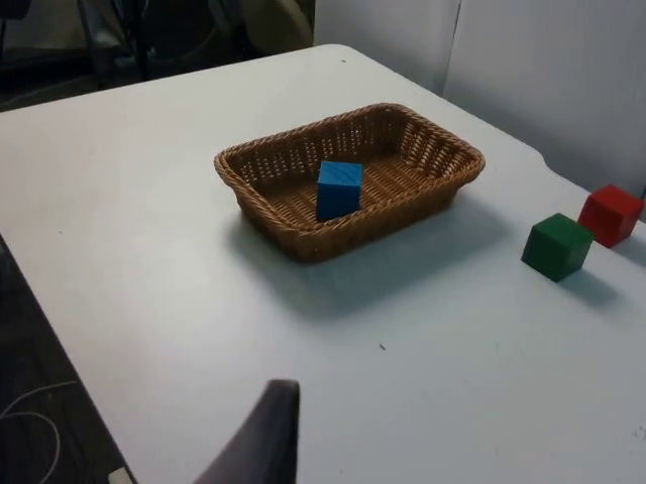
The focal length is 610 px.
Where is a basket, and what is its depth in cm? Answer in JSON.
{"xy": [294, 227], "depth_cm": 63.1}
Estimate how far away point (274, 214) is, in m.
0.650
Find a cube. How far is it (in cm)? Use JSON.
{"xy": [340, 188], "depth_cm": 70.0}
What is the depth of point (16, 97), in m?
2.606
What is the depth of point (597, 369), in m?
0.597
